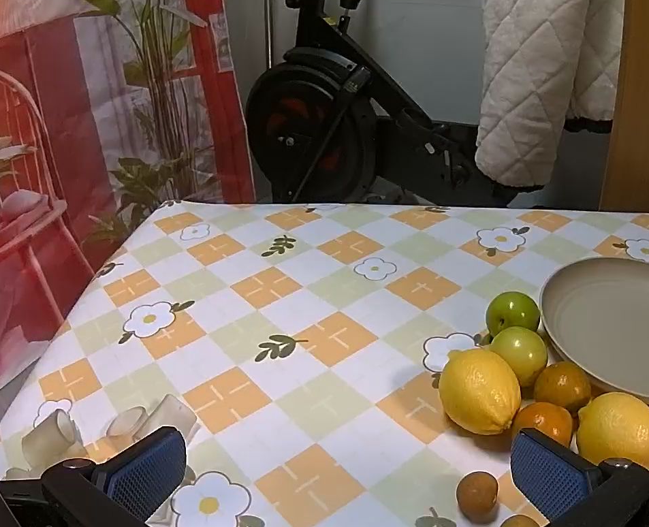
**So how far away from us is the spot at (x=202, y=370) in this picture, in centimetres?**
Around 43.0 centimetres.

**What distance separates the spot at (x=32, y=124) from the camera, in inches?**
Somewhere near 32.3 inches.

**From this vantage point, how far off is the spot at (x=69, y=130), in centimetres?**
That's 89.1 centimetres.

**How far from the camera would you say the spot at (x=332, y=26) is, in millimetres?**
The spot at (x=332, y=26) sits about 1247 millimetres away.

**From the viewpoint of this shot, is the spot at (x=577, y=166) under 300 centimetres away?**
yes

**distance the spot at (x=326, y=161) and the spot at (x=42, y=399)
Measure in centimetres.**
~116.8 centimetres

